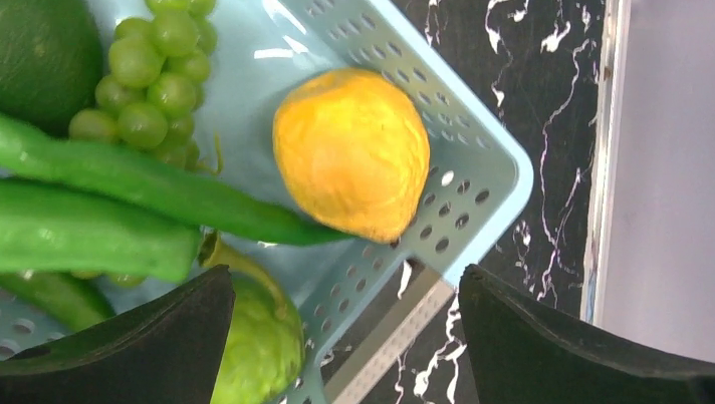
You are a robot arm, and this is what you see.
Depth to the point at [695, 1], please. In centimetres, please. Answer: 28 centimetres.
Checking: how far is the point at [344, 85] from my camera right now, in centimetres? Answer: 19 centimetres.
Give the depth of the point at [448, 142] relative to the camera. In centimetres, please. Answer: 23 centimetres.
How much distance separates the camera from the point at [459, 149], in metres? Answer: 0.22 metres.
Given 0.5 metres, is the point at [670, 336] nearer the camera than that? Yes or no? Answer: Yes.
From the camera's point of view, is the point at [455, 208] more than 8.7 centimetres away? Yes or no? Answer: Yes.
